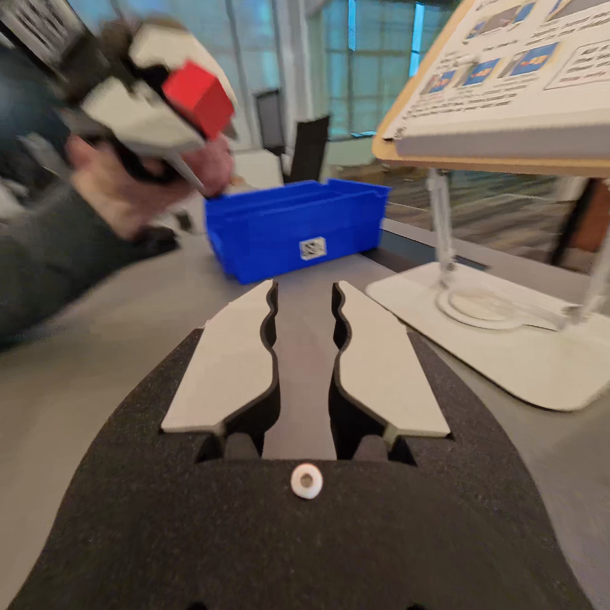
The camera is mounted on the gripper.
Please tell me the depth of the white stand seen at (488, 333) as seen from the camera. (Unit: cm) Just the number. Answer: 25.4
The instruction board seen at (514, 82) or the spot at pixel (38, 177): which one is farther away from the camera? Answer: spot at pixel (38, 177)
I'm trying to figure out how much farther back the blue bin seen at (293, 227) is than the spot at pixel (491, 430). Any idea (cm)? Just the number. Answer: 31.8
Check which of the spot at pixel (584, 82) and the spot at pixel (539, 191) is farther from the camera. Answer: spot at pixel (539, 191)
What is the depth value of the spot at pixel (602, 557) (cm)? Just the number. Answer: 12.3
